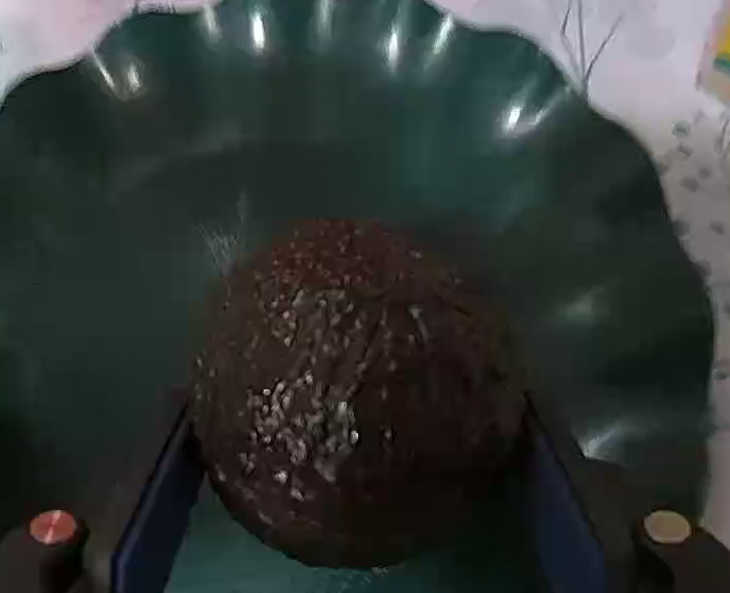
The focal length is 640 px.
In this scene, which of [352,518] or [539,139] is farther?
[539,139]

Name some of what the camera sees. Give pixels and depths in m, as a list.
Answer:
- avocado (356, 395): 0.090 m

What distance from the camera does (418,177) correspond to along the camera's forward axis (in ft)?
0.592

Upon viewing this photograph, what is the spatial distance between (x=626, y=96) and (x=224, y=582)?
19.3 cm

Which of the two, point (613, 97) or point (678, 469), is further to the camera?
point (613, 97)

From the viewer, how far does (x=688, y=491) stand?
12.3cm

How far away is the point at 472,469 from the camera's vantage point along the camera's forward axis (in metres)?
0.094

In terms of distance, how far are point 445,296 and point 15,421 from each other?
0.136 metres

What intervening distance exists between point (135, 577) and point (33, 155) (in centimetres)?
16.3

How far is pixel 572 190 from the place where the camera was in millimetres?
163

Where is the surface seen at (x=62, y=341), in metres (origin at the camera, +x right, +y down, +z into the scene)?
(-0.089, 0.015, 0.172)

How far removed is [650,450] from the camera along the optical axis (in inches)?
5.18

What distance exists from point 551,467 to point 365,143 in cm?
12.2

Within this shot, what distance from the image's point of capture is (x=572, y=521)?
0.081m

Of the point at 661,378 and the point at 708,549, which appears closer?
the point at 708,549

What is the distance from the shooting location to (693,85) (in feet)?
0.641

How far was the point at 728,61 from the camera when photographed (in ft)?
0.574

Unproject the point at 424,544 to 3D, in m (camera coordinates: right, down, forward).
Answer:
(0.009, 0.040, 0.096)
